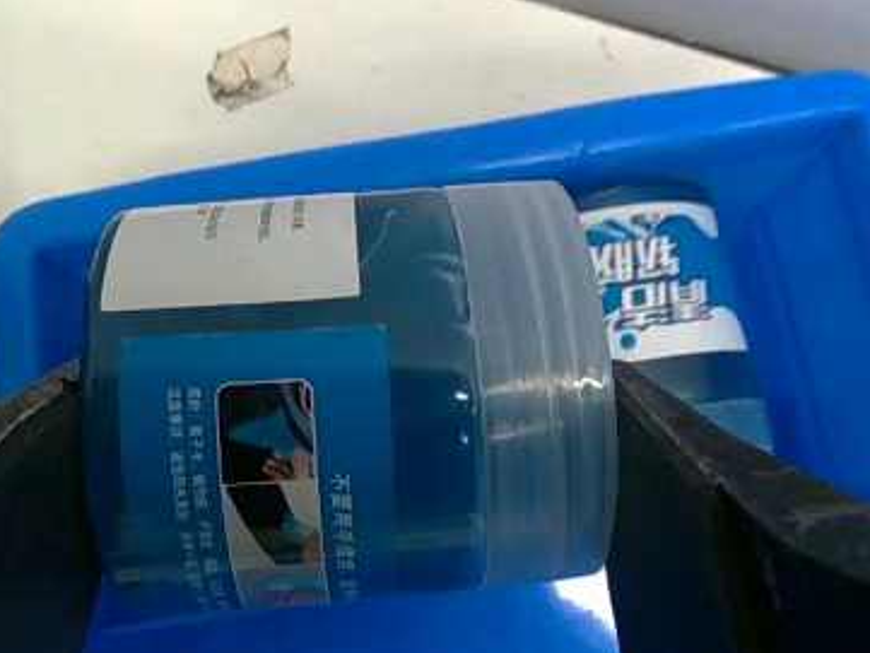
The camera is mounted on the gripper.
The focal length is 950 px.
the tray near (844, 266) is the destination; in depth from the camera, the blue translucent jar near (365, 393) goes farther
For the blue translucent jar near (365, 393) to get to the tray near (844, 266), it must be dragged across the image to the right.
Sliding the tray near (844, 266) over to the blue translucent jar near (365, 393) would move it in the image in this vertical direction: down.
